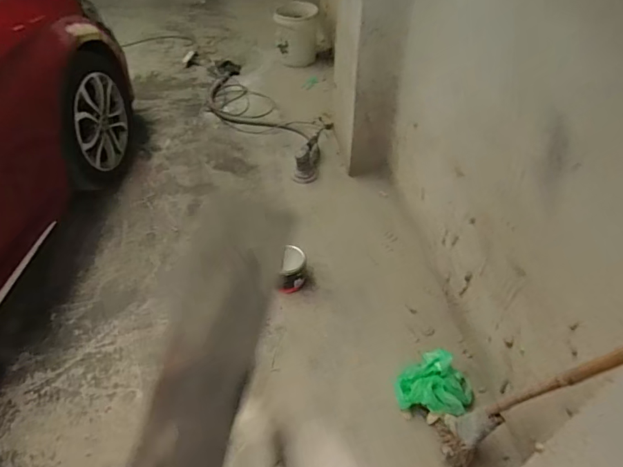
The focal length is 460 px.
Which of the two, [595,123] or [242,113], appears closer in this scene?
[595,123]

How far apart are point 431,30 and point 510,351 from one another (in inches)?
44.88

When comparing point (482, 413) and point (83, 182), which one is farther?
point (83, 182)

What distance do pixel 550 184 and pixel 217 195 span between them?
4.823 ft

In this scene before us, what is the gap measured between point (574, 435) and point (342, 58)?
1.883m

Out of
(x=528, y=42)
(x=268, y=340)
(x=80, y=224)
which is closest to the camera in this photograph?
(x=528, y=42)

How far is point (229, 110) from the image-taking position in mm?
2797

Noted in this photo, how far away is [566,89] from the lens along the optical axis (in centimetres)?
99.9

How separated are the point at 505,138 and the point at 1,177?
5.572 ft

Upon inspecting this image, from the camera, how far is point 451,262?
1.731 m

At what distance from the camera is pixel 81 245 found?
2084mm

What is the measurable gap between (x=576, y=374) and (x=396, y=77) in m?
1.382

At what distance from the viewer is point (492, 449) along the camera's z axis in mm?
1389

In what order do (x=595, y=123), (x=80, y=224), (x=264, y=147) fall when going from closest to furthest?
(x=595, y=123), (x=80, y=224), (x=264, y=147)

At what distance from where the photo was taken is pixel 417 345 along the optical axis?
5.571 ft

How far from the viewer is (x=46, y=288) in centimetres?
201.3

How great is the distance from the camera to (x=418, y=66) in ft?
5.843

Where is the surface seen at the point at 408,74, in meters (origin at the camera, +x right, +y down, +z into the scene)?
(0.393, -0.643, 1.859)

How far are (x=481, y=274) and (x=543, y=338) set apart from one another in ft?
1.052

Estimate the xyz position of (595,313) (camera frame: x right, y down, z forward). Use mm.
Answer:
(619, 175, 999)

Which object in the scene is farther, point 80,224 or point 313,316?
point 80,224

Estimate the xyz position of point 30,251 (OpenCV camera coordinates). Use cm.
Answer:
(-109.3, 6.8, 178.1)

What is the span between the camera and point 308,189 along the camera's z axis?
2283mm
